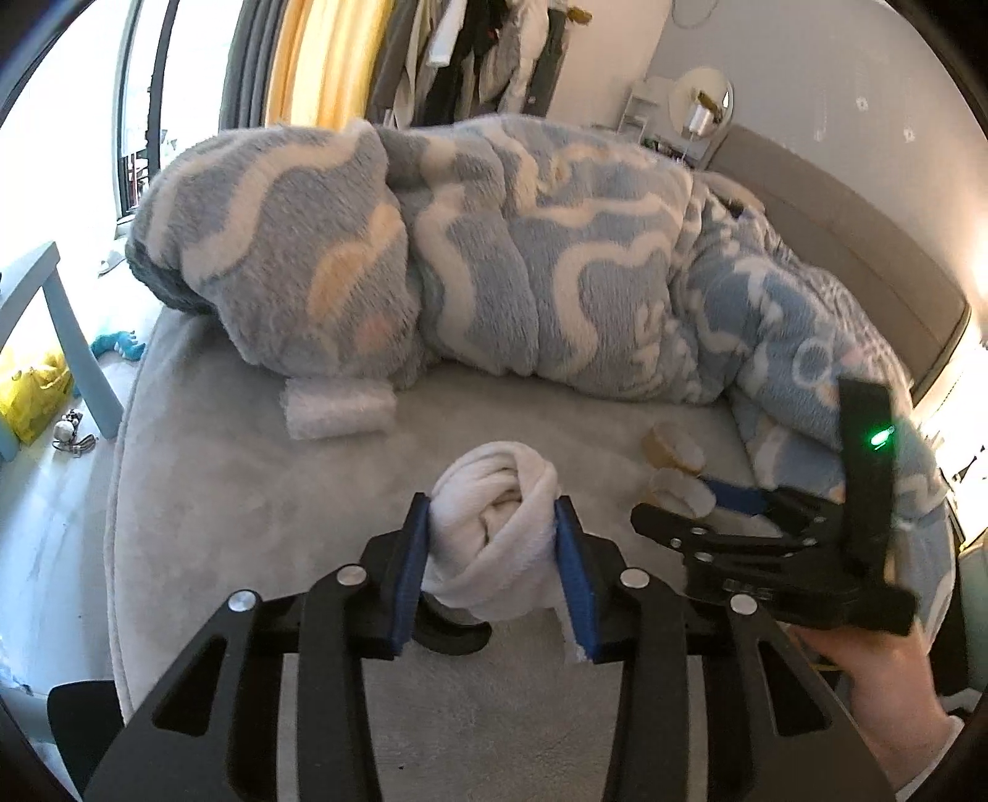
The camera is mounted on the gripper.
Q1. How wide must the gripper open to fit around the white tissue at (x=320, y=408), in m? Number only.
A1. 0.030

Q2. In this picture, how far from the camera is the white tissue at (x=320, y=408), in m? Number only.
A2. 0.181

